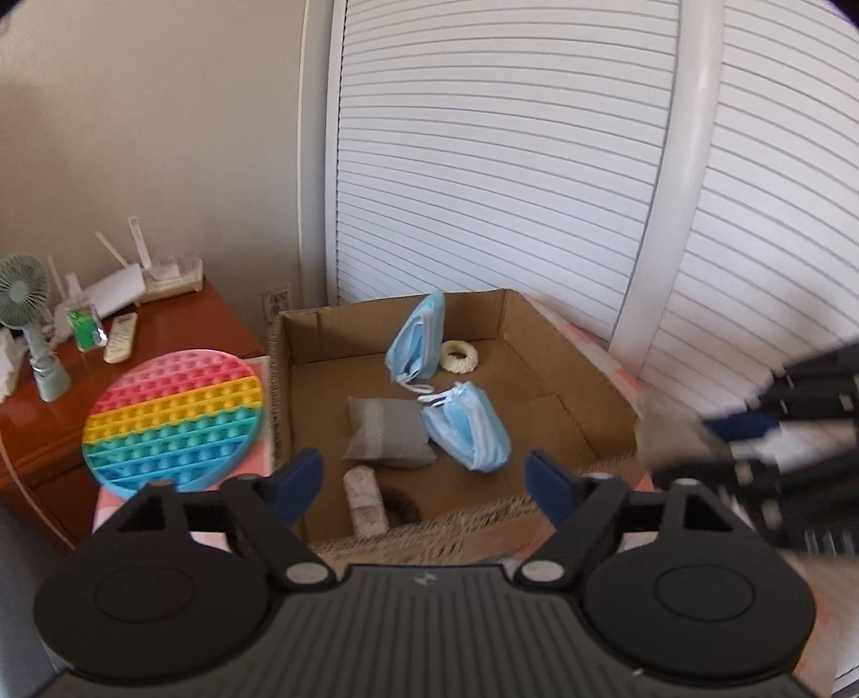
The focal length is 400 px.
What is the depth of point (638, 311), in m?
0.429
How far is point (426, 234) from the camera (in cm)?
71.1
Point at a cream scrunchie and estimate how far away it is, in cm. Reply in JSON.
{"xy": [459, 357], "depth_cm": 41.9}
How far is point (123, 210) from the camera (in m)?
0.595
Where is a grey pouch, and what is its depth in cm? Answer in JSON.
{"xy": [387, 435], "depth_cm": 29.2}
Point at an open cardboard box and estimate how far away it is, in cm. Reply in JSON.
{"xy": [580, 376], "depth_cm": 33.3}
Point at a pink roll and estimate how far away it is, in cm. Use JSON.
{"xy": [365, 500], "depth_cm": 25.0}
